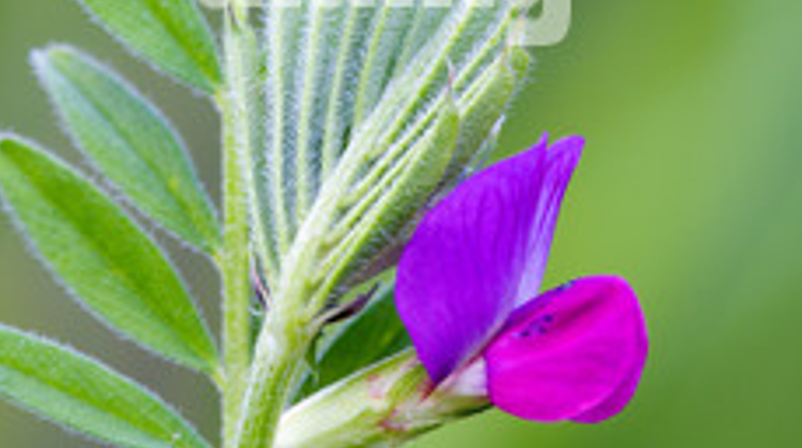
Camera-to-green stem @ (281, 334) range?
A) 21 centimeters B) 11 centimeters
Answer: A) 21 centimeters
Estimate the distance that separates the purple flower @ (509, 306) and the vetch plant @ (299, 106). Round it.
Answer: 2 centimeters
